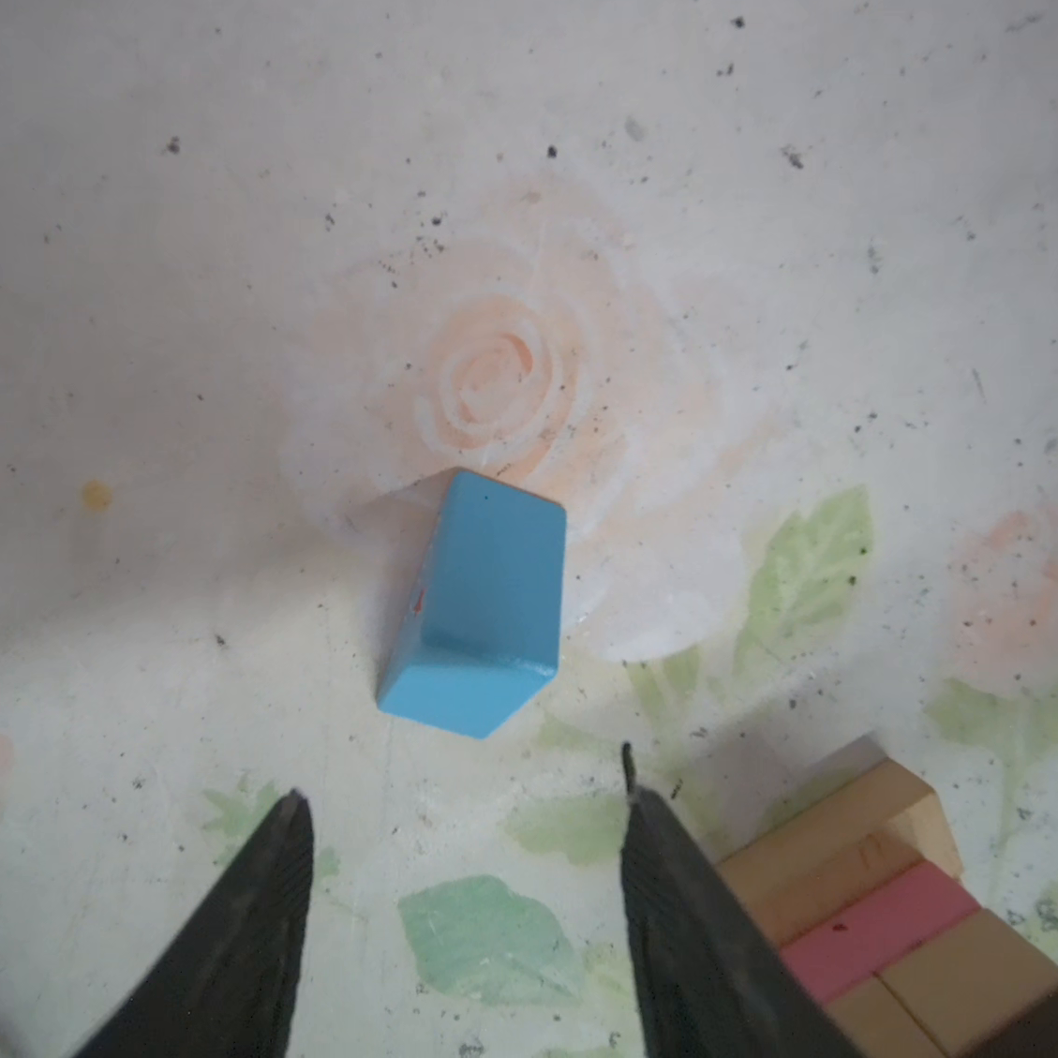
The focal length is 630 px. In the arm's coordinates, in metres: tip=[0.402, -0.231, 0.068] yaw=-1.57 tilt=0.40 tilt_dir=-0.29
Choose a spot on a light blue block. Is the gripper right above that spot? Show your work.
Light blue block: at (471, 662)
Going straight down, the gripper lands at: (441, 710)
Offset right in the picture ≈ 0.004 m
Offset up in the picture ≈ 0.015 m
Picture right, in the arm's axes = (cos(yaw), sin(yaw)) = (cos(-1.57), sin(-1.57)) = (0.001, -1.000)
Picture up, in the arm's axes = (-sin(yaw), cos(yaw)) = (1.000, 0.001)
Move = offset right × picture right + offset up × picture up = 0.004 × (0.001, -1.000) + 0.015 × (1.000, 0.001) = (0.015, -0.004) m
New position = tip + move = (0.402, -0.231) + (0.015, -0.004) = (0.417, -0.235) m
Length of the move = √(0.015² + (-0.004)²) = 0.016 m
Lined up (within 0.02 m)? 0.016 < 0.02, so yes
